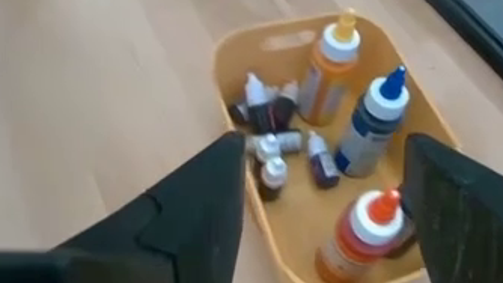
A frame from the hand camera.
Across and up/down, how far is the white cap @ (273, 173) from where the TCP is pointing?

Left 11 millimeters, then down 127 millimeters

